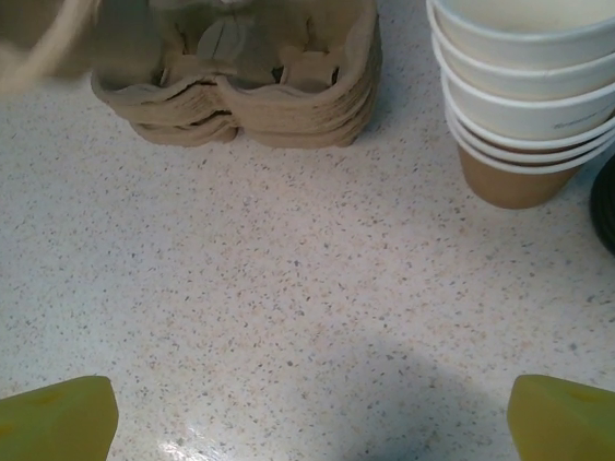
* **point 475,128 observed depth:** 19.7cm
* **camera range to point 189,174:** 39.1cm
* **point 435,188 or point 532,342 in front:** Point 532,342
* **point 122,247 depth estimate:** 38.6cm
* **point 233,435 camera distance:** 30.0cm
